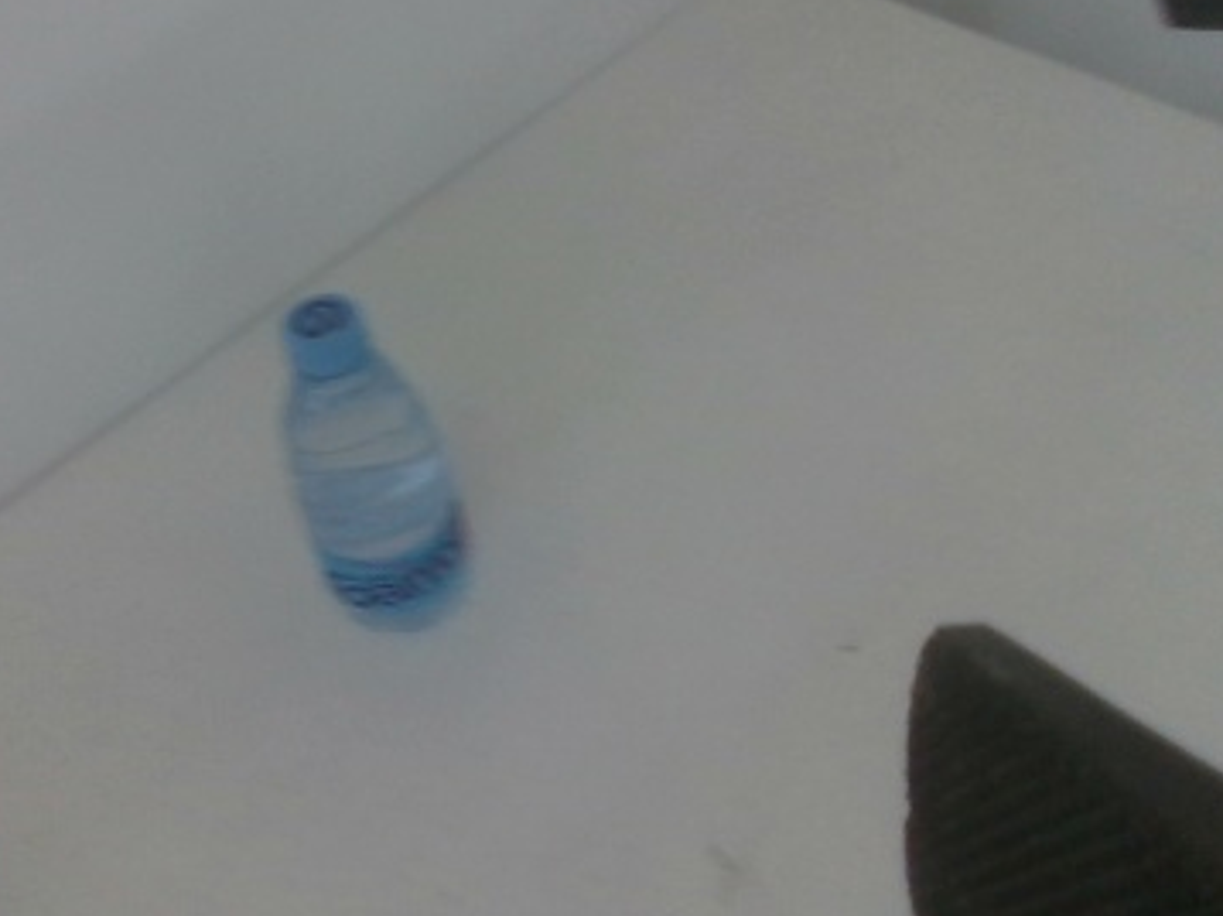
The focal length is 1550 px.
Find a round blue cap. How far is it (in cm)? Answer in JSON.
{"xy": [329, 336], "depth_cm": 54.7}
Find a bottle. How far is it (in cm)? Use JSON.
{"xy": [367, 456], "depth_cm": 58.0}
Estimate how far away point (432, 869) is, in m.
0.590
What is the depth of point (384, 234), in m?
0.851
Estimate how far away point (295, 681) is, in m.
0.663
